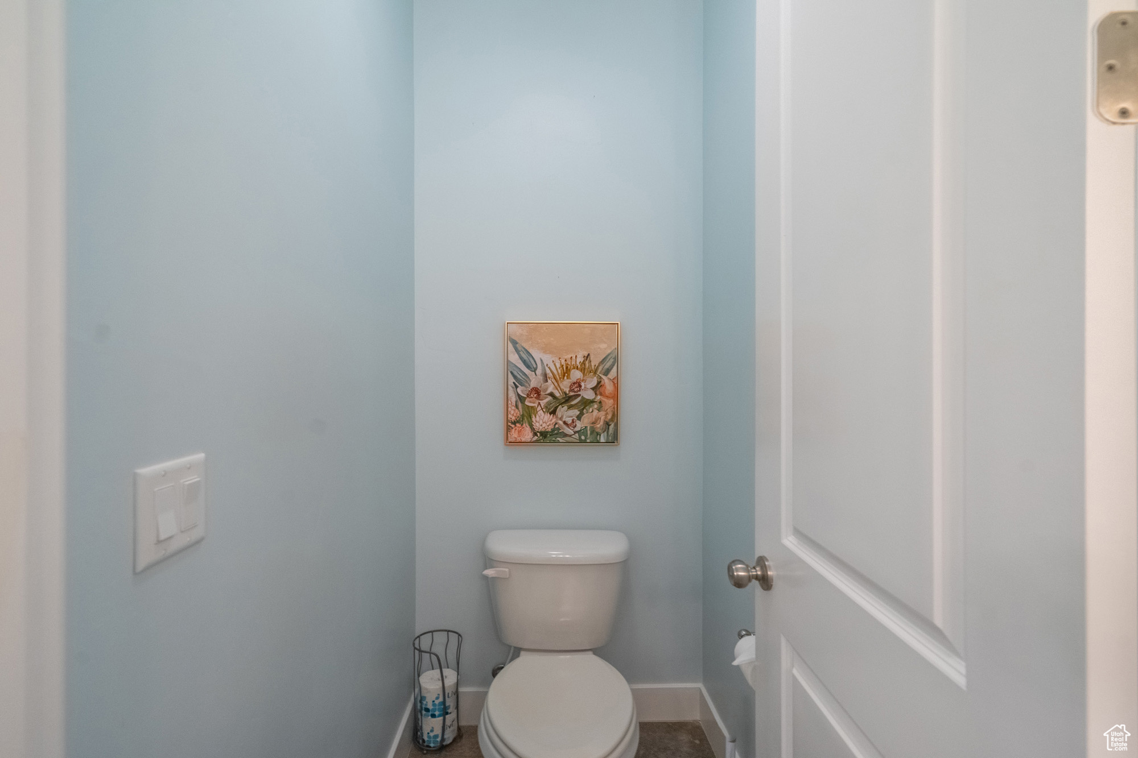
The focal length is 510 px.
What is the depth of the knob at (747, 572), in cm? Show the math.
Endpoints: (727, 572), (773, 572)
Actual span ≈ 9.0 cm
Span in pixels = 773 - 727 = 46 px
Depth = focal length · actual span / span in pixels = 510 · 9.0 / 46 = 99.8 cm
